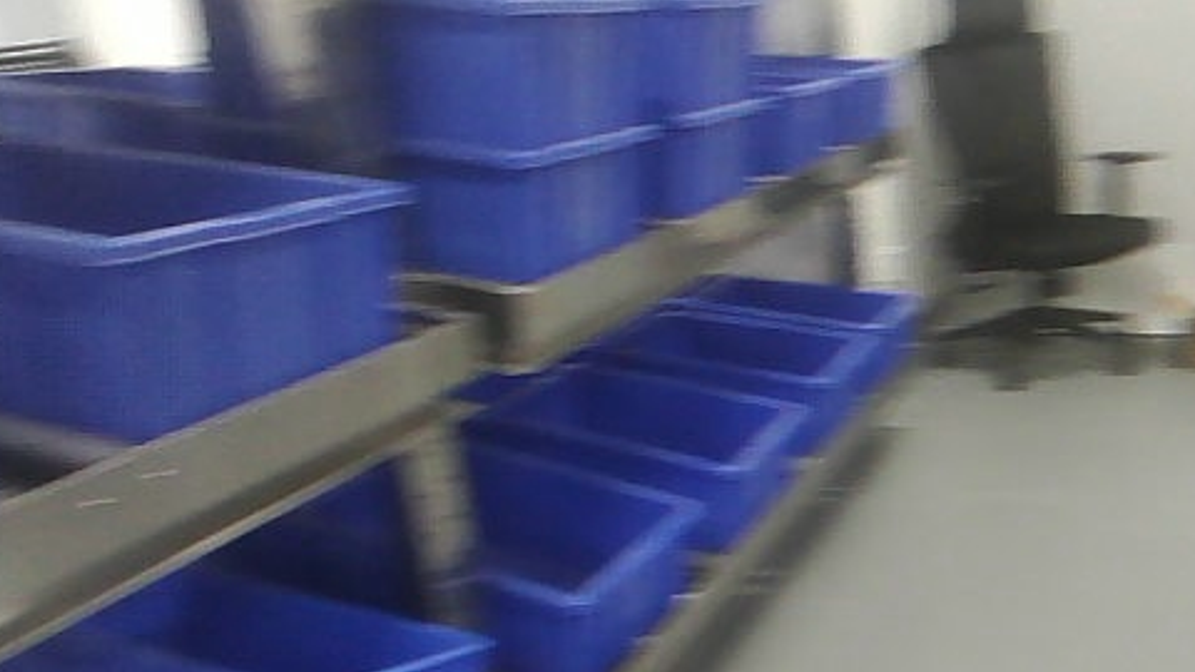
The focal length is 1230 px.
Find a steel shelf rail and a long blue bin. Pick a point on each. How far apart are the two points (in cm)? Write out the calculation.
Steel shelf rail: at (6, 578), depth ≈ 84.6 cm
Long blue bin: at (563, 606), depth ≈ 153.9 cm
Offset across the image ≈ 33.0 cm
Depth offset = 153.9 - 84.6 = 69.3 cm
Total distance = sqrt(offset across the image^2 + depth offset^2) = sqrt(33.0^2 + 69.3^2) = 76.8 cm
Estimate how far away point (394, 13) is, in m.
1.358
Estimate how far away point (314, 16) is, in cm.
127.5
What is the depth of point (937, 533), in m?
2.616
